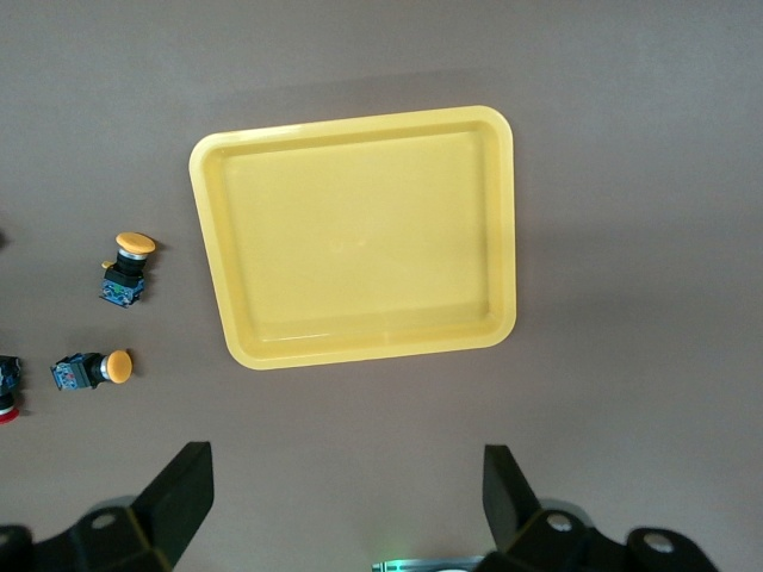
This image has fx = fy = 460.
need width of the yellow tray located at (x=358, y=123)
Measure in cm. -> I'd put it at 33.6 cm.
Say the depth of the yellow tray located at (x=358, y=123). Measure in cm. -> I'd say 46.8 cm.
